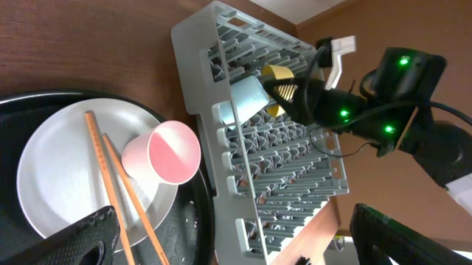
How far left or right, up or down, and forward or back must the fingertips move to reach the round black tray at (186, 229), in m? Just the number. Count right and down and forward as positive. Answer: -0.079, +0.232, +0.203
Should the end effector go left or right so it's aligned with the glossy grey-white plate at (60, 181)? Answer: left
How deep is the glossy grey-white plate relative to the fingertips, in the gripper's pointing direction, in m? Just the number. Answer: 0.141
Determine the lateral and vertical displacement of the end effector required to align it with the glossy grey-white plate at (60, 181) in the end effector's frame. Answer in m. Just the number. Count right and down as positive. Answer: -0.195, +0.092
